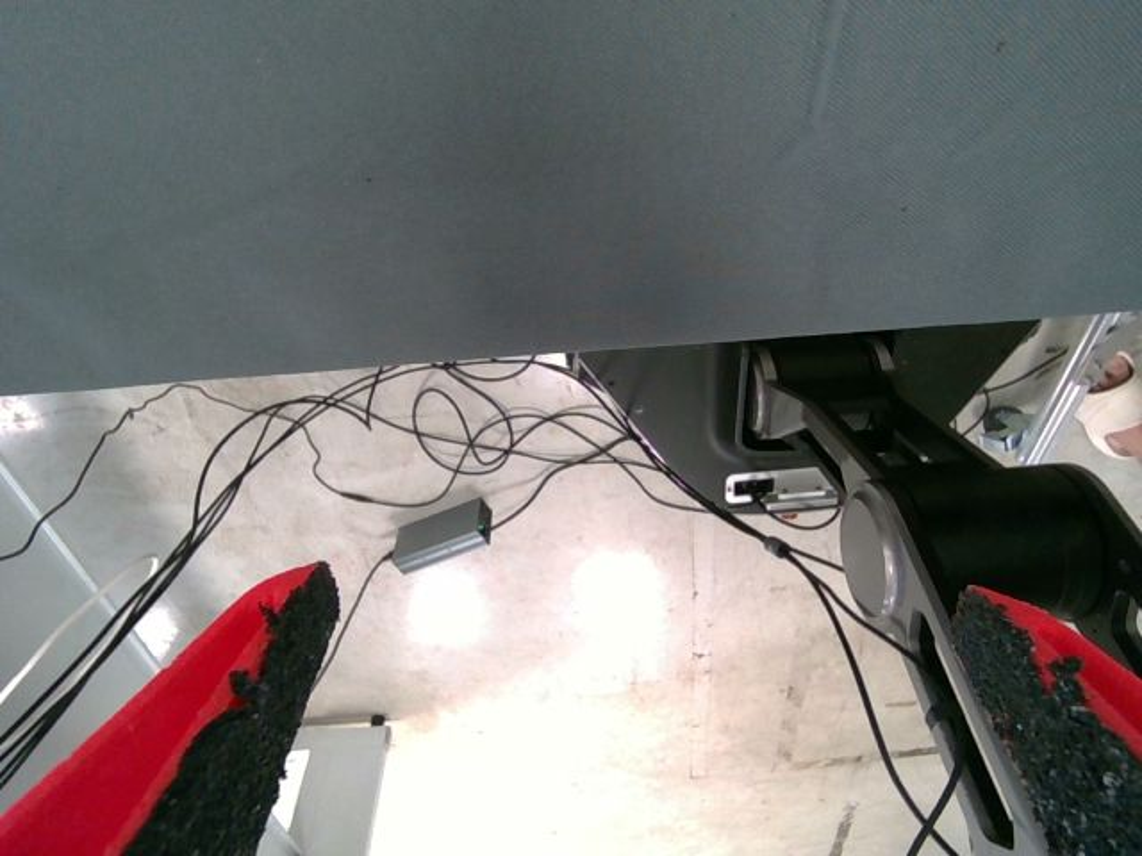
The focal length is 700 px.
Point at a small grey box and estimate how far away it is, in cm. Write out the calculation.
Position in the image: (457, 530)
Edges: (392, 553), (491, 518)
Size in the image = √((491 − 392)² + (553 − 518)²) = 105 px
Actual size ≈ 22.0 cm
Distance = focal length × actual size ÷ size in the image = 700 × 22.0 ÷ 105 = 146.7 cm
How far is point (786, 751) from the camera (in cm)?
213.3
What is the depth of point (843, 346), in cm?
85.7
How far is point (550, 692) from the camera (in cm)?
187.9
